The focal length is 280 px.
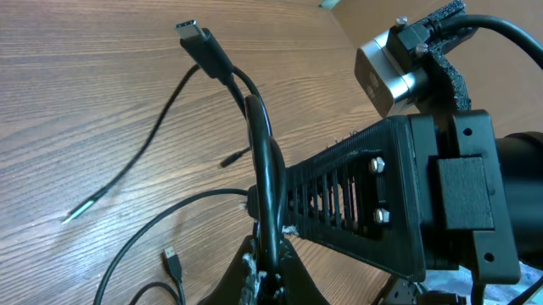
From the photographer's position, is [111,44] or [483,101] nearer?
[111,44]

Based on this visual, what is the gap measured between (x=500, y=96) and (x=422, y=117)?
2.732 feet

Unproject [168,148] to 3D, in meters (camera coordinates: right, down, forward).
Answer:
(-0.157, -0.006, 0.417)

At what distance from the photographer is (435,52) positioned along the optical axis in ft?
0.47

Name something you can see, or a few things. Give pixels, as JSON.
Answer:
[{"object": "flat plug", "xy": [194, 36]}]

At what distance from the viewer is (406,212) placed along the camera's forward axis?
10.5 cm

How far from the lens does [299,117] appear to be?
2.041 feet

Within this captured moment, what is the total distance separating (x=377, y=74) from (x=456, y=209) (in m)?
0.09

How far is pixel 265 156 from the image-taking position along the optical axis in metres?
0.09

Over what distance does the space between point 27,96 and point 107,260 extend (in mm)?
227

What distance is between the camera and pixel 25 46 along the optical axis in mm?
362

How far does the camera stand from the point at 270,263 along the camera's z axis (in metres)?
0.08

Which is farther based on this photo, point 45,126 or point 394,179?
point 45,126

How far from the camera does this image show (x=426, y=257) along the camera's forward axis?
0.11 meters

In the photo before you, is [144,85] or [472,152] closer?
[472,152]

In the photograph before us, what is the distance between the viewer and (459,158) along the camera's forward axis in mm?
104

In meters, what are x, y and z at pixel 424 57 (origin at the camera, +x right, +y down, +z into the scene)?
(0.080, -0.050, 0.144)

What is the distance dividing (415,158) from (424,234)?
0.03m
